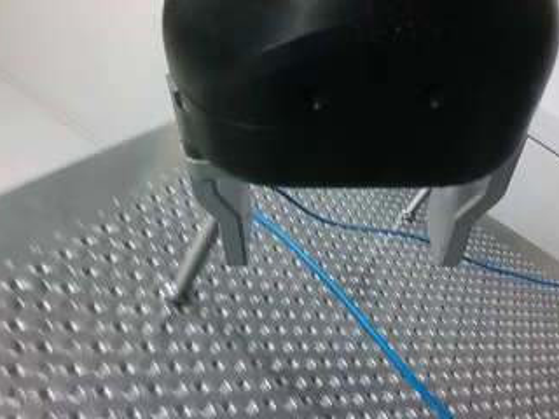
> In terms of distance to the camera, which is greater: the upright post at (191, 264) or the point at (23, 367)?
upright post at (191, 264)
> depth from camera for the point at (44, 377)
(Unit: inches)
11.1
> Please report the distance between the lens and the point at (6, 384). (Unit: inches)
10.6
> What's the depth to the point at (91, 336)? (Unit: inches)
12.3
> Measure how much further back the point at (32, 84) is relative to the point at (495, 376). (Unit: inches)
44.2
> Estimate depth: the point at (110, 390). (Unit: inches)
11.5
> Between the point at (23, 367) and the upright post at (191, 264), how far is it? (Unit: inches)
4.3
